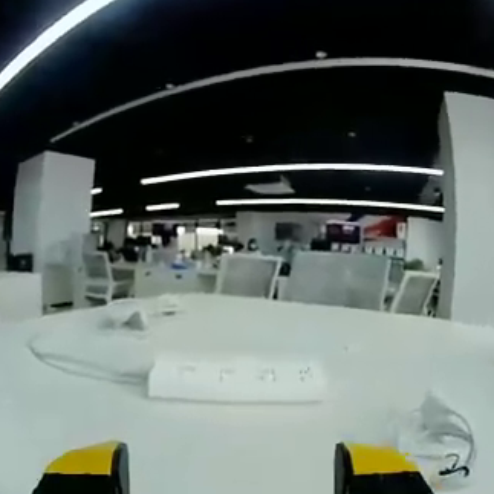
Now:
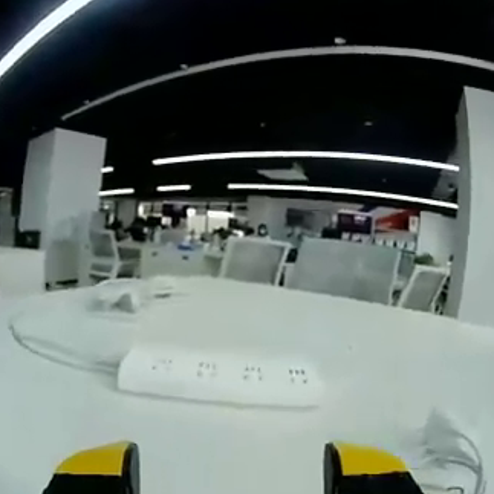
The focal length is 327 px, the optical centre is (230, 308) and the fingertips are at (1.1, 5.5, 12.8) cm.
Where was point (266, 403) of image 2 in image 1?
[280, 400]
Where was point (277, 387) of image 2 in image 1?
[289, 386]
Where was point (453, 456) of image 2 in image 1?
[447, 430]
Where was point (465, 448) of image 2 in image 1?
[458, 423]
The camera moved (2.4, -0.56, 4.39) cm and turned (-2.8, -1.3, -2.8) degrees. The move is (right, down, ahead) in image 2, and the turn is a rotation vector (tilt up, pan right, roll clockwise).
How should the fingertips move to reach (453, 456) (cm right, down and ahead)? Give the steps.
Same point in image 1: (447, 430)
Lens distortion: too large to triangulate
Depth by eye ~ 18.7 cm
Right of the camera ~ 17.0 cm
Down from the camera ~ 11.3 cm
Offset = (right, down, depth) - fingertips = (17.0, 11.3, 18.7) - (1.1, 5.5, 12.8) = (15.9, 5.8, 5.9) cm
Between the fingers? no
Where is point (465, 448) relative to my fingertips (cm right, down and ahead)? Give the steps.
Same point in image 1: (458, 423)
Lens distortion: too large to triangulate
Depth by eye ~ 18.0 cm
Right of the camera ~ 17.6 cm
Down from the camera ~ 10.5 cm
Offset = (right, down, depth) - fingertips = (17.6, 10.5, 18.0) - (1.1, 5.5, 12.8) = (16.5, 5.0, 5.2) cm
Between the fingers? no
